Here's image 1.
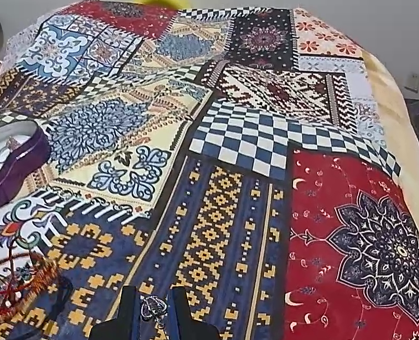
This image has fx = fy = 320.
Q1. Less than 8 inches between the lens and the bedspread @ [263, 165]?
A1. No.

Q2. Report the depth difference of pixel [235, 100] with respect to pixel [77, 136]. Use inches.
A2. Around 3.1 inches deeper.

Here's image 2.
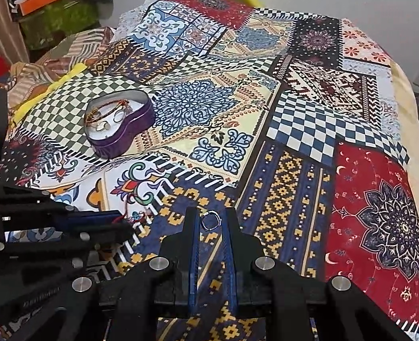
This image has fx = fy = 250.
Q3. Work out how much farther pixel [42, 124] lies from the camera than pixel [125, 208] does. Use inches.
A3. Something like 5.6 inches.

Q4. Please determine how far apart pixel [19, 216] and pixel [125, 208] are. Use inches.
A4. 3.8 inches

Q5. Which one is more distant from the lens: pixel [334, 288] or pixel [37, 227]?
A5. The farther one is pixel [37, 227].

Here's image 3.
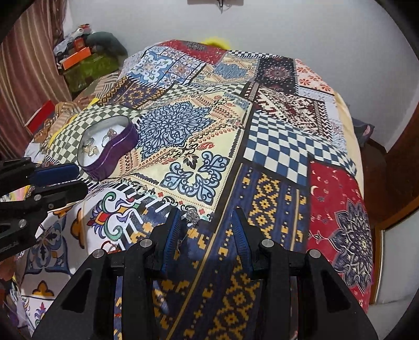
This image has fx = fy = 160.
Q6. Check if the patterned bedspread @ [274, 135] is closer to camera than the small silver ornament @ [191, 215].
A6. No.

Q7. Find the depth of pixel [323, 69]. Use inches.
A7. 31.6 inches or so.

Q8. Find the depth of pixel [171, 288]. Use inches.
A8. Depth: 3.6 inches.

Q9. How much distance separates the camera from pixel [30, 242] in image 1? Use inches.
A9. Maybe 7.4 inches.

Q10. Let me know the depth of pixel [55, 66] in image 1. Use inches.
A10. It's roughly 21.0 inches from the lens.

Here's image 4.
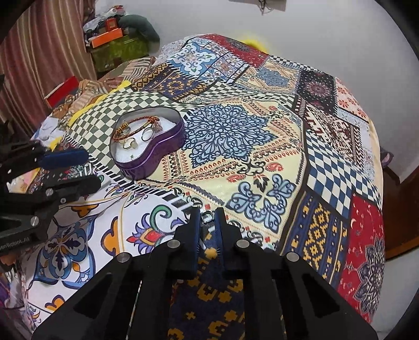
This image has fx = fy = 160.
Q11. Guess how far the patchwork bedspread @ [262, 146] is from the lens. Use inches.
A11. Depth: 6.9 inches.

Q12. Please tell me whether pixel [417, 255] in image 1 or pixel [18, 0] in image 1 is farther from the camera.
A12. Pixel [18, 0] in image 1, by depth.

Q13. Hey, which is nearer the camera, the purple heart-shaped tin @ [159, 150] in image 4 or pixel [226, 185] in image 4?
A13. Pixel [226, 185] in image 4 is nearer.

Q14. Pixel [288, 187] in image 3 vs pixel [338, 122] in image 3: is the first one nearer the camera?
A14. Yes.

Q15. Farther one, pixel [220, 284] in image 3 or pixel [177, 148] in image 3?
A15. It would be pixel [177, 148] in image 3.

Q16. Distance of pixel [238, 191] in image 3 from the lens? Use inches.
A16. The camera is 5.9 inches from pixel [238, 191] in image 3.

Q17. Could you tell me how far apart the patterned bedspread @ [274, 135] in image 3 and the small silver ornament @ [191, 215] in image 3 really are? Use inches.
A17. Approximately 5.8 inches.

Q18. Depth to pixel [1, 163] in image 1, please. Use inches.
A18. 11.1 inches.

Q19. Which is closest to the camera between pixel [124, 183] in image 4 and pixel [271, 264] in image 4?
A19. The closer one is pixel [271, 264] in image 4.

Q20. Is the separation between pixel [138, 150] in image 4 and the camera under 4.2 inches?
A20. No.

